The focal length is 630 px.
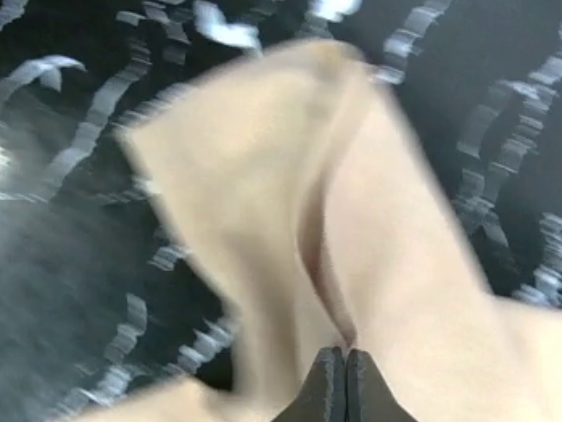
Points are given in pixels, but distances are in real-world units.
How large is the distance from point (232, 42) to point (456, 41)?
69mm

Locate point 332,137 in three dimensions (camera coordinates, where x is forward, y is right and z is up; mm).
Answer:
(172, 14, 19)

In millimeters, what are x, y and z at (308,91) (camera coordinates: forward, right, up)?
(177, 8, 32)

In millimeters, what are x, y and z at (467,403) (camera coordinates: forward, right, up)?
(175, 54, -56)

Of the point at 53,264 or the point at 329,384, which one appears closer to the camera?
the point at 329,384

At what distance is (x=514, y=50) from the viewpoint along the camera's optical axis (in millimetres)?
202

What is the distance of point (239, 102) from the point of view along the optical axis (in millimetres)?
178

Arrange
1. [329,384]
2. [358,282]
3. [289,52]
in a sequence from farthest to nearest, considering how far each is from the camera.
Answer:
[289,52] > [358,282] > [329,384]

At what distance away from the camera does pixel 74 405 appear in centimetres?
17.7

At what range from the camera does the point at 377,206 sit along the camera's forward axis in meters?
0.170

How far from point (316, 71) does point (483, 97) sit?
2.27 inches

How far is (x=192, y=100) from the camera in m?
0.180

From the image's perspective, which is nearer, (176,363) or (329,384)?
(329,384)

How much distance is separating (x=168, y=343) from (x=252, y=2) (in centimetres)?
10.0

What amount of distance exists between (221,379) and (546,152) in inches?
5.02

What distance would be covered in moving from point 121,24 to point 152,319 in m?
0.080

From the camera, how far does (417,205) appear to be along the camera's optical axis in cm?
17.1

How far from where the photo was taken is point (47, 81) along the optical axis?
0.178m

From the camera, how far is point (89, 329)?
0.178m

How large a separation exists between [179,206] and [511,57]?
0.115 m

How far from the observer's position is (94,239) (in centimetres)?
17.9

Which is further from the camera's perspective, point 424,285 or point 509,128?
point 509,128

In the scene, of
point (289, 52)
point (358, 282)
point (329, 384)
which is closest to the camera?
point (329, 384)
